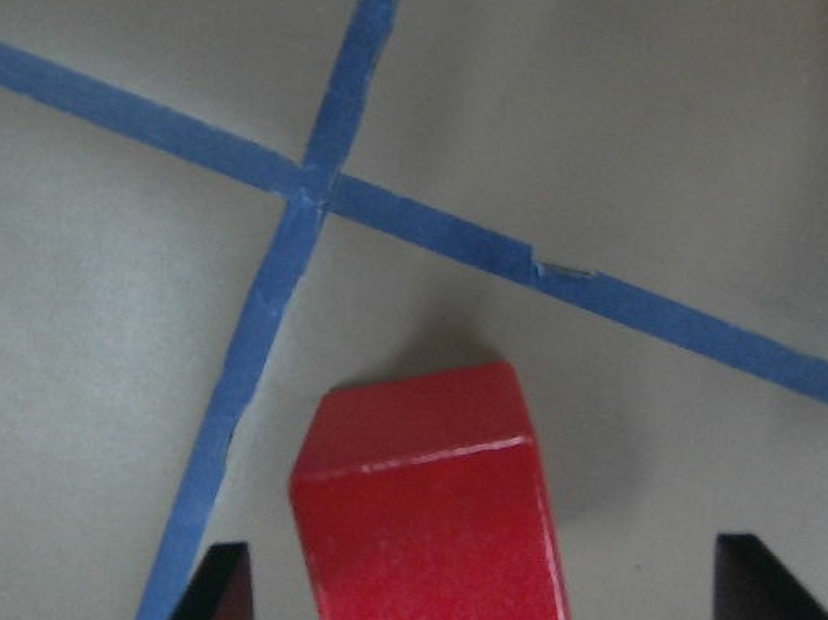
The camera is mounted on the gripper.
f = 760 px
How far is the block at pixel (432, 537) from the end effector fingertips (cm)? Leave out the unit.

1.9

